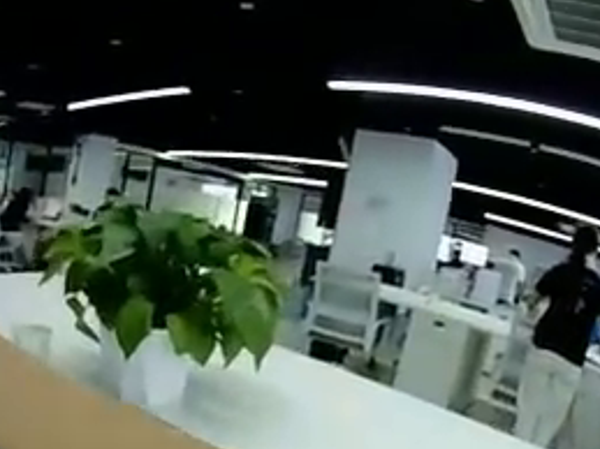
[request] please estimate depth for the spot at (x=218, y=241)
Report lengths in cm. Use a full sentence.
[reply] From where the picture was taken, the spot at (x=218, y=241) is about 68 cm away.
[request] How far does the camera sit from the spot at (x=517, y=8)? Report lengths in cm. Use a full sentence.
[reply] In this image, the depth of the spot at (x=517, y=8) is roughly 227 cm.
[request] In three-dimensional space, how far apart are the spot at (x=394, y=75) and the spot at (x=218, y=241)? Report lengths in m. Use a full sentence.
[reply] A straight line from the spot at (x=394, y=75) to the spot at (x=218, y=241) would be 3.81 m long.
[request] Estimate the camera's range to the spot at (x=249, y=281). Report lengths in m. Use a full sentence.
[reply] From the viewpoint of this photo, the spot at (x=249, y=281) is 0.68 m away.
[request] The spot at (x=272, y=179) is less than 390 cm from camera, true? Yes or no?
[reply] no
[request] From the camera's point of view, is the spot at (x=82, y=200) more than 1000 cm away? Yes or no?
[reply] no
